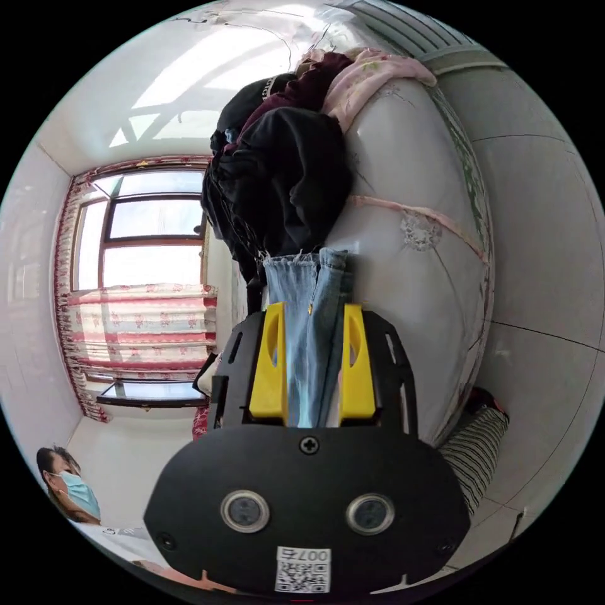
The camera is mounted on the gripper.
Of the surface at (x=245, y=223) and the surface at (x=210, y=325), the one with the larger depth is the surface at (x=210, y=325).
From the camera's viewpoint, the farther of the surface at (x=428, y=173) and the surface at (x=252, y=404) is the surface at (x=428, y=173).
Of the surface at (x=265, y=393) and the surface at (x=424, y=372), the one nearer the lens is the surface at (x=265, y=393).
The distance between the lens and the surface at (x=158, y=362) is 1.695 m.
Measured in 3D, the distance from the surface at (x=245, y=223) to the surface at (x=428, y=173) is 0.305 m.
Between the surface at (x=210, y=325) and the surface at (x=424, y=372), the distance is 2.236 m.
As the crow flies, the surface at (x=252, y=404) to the surface at (x=158, y=362) is 2.505 m.
